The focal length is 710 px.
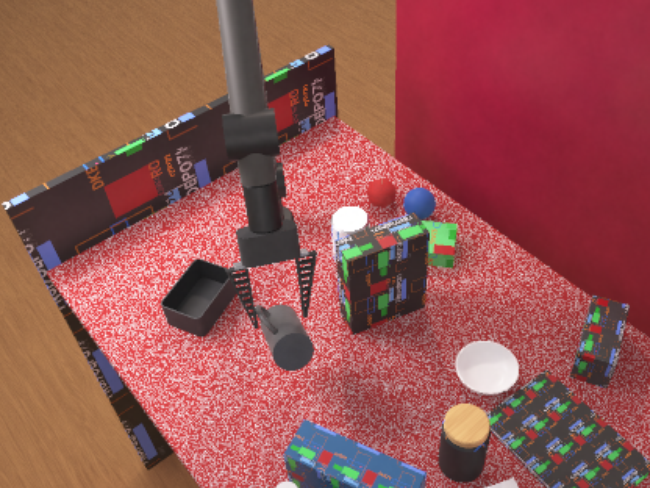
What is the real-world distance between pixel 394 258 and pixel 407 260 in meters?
0.029

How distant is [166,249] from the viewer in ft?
4.864

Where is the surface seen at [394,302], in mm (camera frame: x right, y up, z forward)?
(125, -106, 1287)

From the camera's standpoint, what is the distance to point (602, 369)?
1.166m

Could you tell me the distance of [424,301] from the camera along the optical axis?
1.322 meters

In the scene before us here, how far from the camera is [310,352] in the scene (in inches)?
44.06

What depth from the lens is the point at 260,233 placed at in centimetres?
107.6

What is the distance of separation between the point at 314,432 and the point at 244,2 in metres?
0.622

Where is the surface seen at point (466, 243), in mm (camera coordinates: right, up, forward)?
(286, 1, 1441)

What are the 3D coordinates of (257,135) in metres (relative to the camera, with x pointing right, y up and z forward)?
(-0.096, 0.153, 1.011)

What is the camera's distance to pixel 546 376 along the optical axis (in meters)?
1.209

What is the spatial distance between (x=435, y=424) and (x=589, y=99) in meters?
0.701

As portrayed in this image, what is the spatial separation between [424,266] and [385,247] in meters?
0.112

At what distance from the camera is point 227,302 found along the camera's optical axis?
136.4 cm

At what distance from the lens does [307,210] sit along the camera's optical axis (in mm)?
1535

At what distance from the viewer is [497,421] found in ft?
3.796
